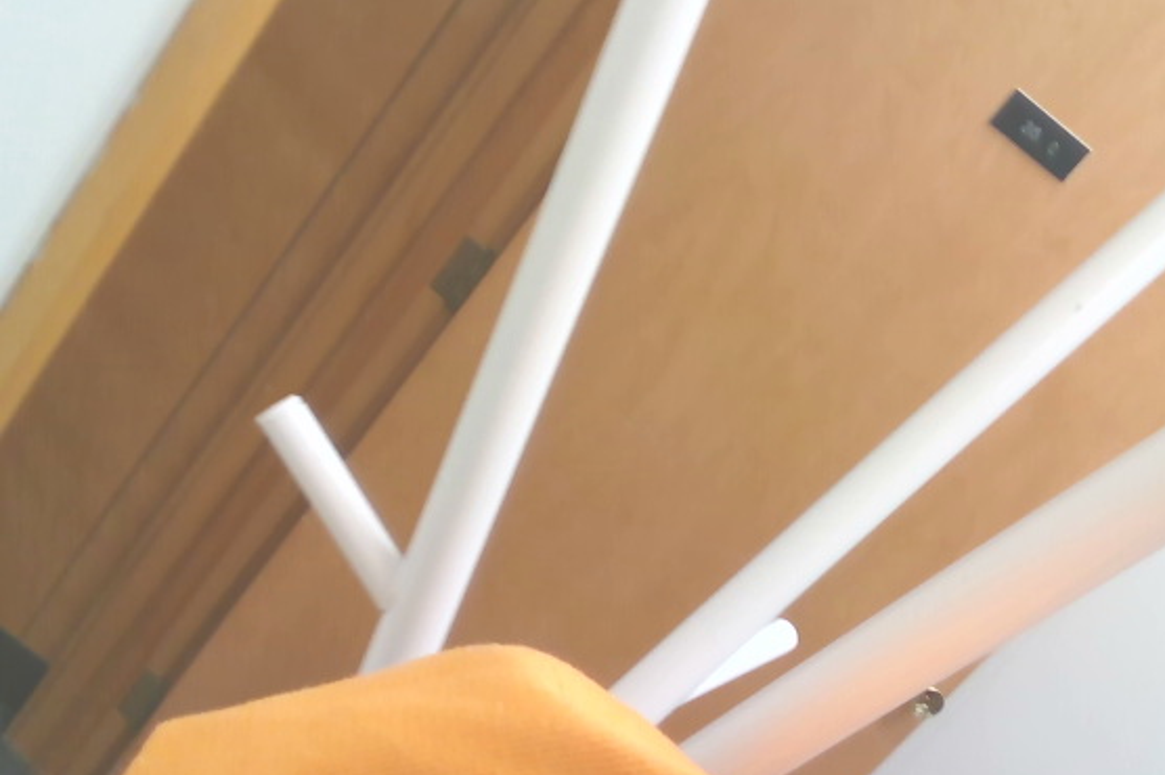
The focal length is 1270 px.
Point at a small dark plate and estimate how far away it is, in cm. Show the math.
Position in the image: (1042, 133)
Edges: (1002, 103), (1075, 166)
Size in pixels = √((1075 - 1002)² + (166 - 103)²) = 96 px
True size ≈ 12.1 cm
Depth = focal length · true size / size in pixels = 1270 · 12.1 / 96 = 160.1 cm
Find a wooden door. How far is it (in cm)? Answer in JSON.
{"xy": [902, 195], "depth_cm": 152.0}
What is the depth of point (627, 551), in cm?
170.1
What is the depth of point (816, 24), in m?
1.442
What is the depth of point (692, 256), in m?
1.532
